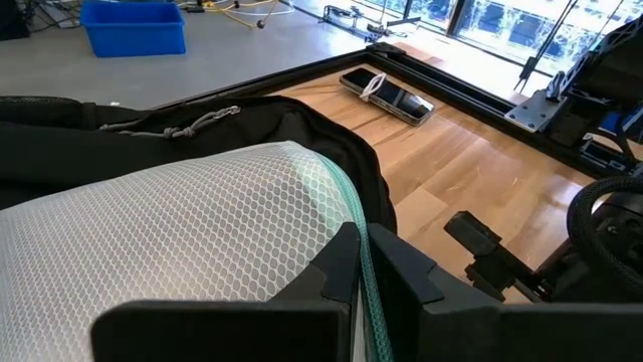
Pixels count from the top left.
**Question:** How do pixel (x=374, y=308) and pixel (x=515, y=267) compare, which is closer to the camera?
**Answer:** pixel (x=374, y=308)

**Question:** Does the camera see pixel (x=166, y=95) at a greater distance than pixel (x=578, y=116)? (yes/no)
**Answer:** yes

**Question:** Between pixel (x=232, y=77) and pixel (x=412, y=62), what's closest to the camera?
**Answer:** pixel (x=412, y=62)

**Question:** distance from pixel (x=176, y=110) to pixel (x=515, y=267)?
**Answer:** roughly 383 millimetres

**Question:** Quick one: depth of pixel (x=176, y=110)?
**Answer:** roughly 390 millimetres

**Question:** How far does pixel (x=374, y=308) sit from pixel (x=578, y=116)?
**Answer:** roughly 520 millimetres

